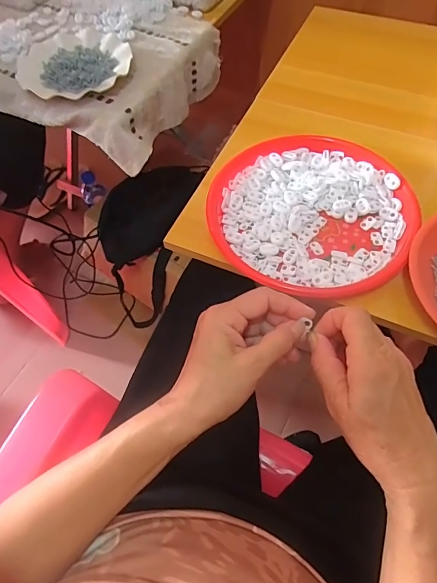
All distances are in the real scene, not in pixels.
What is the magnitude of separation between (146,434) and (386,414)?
0.168m

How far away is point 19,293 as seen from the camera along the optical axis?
852mm

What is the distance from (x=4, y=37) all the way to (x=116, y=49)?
0.629ft

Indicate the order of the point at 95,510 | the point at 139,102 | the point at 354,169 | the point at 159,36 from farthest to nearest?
the point at 159,36 > the point at 139,102 > the point at 354,169 > the point at 95,510

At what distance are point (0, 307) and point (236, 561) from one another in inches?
36.93

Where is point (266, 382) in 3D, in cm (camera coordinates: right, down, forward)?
(10.1, 19.1, 84.4)

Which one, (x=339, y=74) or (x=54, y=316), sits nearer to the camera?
(x=339, y=74)

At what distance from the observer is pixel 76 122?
23.74 inches

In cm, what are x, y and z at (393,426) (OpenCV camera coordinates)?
(11.7, 9.0, 27.0)

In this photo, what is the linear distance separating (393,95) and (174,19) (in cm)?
39.7

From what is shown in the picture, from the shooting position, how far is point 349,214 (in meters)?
0.481

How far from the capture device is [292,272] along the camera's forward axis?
0.449m

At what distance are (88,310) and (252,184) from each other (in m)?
0.634

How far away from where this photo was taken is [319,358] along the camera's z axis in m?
0.310

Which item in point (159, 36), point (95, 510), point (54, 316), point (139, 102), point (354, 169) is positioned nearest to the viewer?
point (95, 510)

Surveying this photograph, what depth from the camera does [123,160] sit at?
628 millimetres

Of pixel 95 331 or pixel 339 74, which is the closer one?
pixel 339 74

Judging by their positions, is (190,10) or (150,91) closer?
(150,91)

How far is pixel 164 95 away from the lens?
25.56 inches

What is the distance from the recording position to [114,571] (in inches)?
12.13

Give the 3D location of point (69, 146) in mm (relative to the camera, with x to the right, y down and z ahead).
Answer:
(-380, -369, 1029)

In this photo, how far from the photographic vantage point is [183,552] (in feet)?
1.026

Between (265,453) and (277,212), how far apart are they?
307 mm
